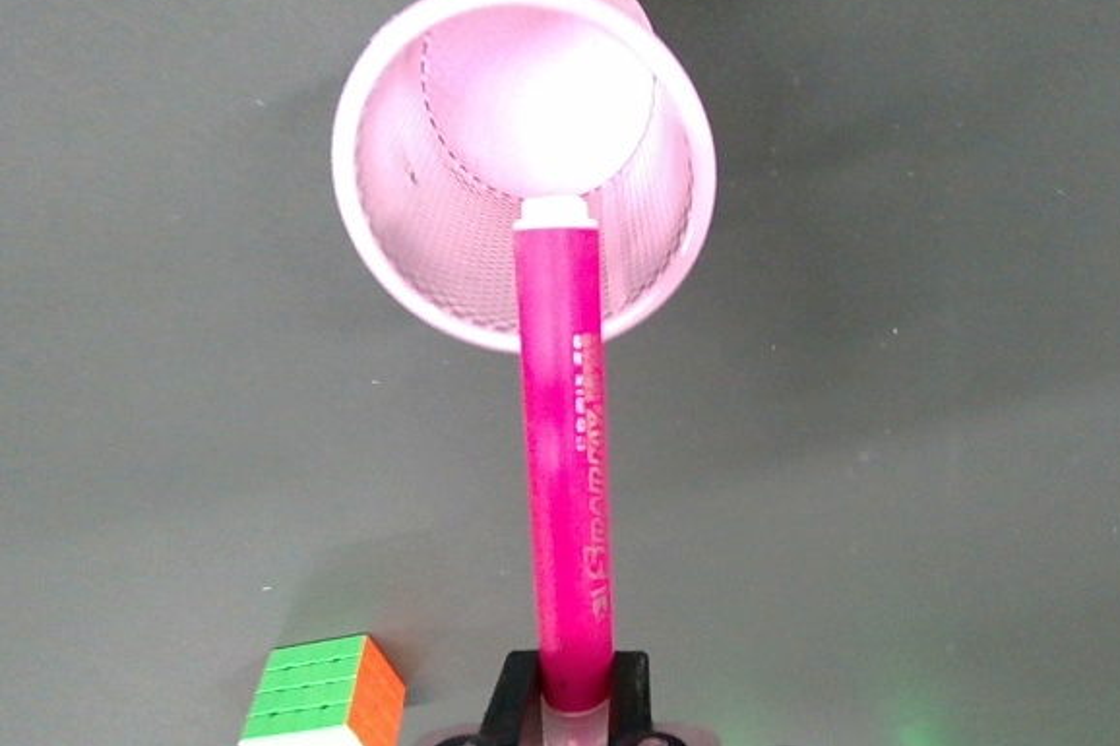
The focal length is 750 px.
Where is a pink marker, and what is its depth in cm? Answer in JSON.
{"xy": [553, 233], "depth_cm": 12.6}
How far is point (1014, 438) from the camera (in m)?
0.365
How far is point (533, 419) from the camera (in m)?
0.137
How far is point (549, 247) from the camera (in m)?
0.126
